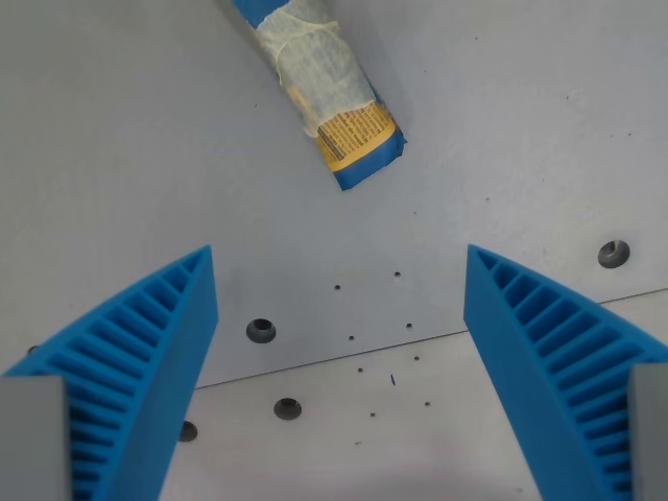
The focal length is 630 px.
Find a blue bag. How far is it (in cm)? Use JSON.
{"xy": [324, 89], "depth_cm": 29.7}
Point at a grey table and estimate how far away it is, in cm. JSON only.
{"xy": [125, 136], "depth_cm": 33.3}
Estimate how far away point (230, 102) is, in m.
0.33
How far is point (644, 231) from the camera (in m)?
0.36
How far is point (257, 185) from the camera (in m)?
0.34
